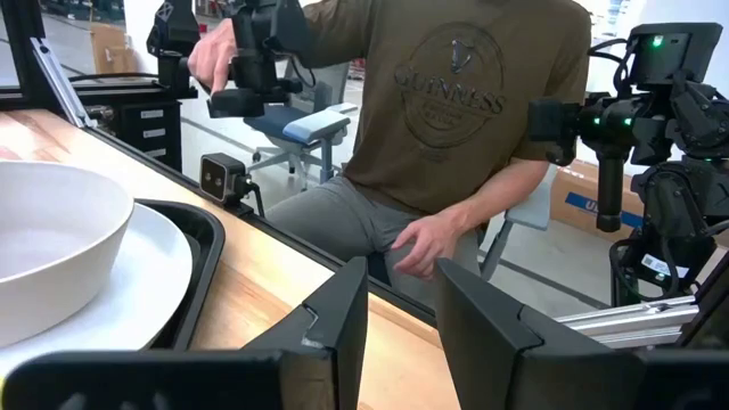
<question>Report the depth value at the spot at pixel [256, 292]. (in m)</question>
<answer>0.32</answer>
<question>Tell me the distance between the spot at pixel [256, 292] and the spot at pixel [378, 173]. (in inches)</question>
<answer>15</answer>
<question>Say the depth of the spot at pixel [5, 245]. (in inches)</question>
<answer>11</answer>
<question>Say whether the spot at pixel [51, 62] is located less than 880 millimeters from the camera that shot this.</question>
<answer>yes</answer>
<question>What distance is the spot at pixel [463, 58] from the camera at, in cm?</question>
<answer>53</answer>
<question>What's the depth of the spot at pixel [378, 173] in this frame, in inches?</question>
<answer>26</answer>
